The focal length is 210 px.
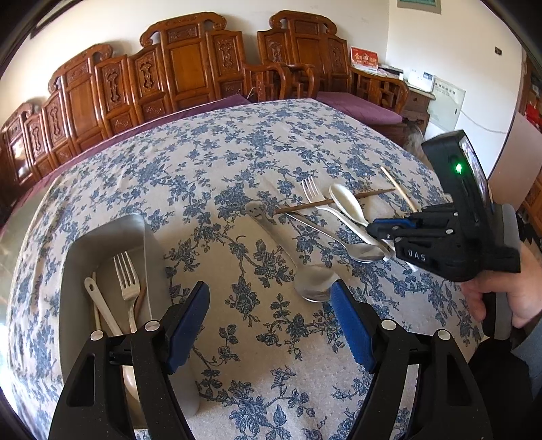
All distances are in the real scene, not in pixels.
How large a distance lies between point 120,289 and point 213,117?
0.512 metres

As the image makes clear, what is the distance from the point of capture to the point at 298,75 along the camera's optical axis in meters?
0.739

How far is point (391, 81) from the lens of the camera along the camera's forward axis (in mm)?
878

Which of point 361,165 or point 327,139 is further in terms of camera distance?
point 327,139

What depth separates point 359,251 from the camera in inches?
8.45

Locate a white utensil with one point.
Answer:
(102, 305)

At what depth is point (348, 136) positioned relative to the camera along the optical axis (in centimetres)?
42.9

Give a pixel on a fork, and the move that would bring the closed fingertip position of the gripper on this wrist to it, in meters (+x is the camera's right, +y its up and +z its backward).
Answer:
(127, 281), offset (-0.161, -0.023, -0.059)

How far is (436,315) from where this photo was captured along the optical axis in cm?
16.2

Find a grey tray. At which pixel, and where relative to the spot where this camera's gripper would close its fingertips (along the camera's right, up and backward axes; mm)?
(102, 237), offset (-201, 26, -58)

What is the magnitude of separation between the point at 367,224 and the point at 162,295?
242 millimetres

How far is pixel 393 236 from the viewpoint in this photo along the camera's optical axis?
0.602 ft

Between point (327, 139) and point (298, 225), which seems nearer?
point (298, 225)

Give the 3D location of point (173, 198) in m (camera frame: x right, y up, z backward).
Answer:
(-0.147, 0.049, -0.289)

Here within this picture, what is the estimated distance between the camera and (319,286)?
18.8 centimetres

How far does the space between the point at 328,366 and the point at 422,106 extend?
1.827 m

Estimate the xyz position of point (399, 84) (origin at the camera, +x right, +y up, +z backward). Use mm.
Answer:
(776, 881, -842)

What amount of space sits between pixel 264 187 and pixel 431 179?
347 mm

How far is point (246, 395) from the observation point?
13.1cm

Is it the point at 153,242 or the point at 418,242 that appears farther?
the point at 153,242
